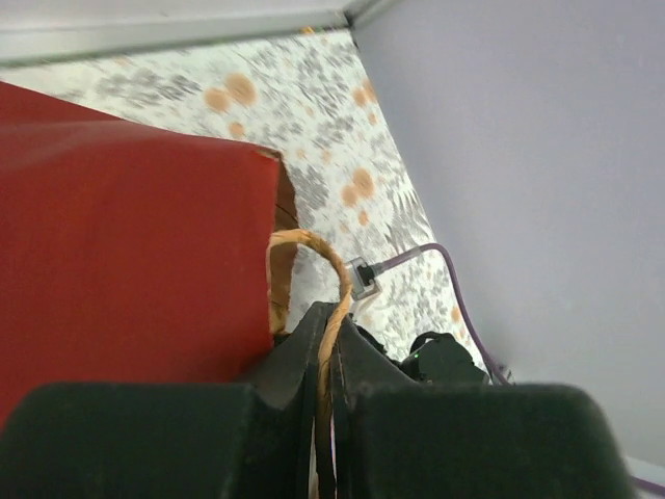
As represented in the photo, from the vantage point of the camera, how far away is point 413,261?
66.8 cm

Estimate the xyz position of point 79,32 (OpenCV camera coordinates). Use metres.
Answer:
(-0.238, -0.206, 0.370)

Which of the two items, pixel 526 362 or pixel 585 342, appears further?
pixel 526 362

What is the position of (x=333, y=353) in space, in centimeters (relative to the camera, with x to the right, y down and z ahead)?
(-0.1, 2.3, 9.3)

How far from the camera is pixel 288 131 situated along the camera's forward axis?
526 mm

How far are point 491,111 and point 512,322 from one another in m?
0.401

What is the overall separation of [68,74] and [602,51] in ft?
2.030

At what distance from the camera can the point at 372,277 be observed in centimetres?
41.3

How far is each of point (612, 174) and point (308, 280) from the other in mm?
463

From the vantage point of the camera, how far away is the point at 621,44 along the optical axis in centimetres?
50.6

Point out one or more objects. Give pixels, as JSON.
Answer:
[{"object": "thin kraft loop handle", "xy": [312, 250]}, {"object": "red wall", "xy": [125, 239]}]

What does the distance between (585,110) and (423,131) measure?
0.815 ft

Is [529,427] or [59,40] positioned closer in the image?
[529,427]

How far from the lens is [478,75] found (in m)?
0.619

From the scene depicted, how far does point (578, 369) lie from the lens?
0.748m

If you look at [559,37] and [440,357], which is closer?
[440,357]

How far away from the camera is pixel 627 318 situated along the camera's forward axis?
65.4cm

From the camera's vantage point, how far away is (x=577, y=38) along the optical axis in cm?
52.9
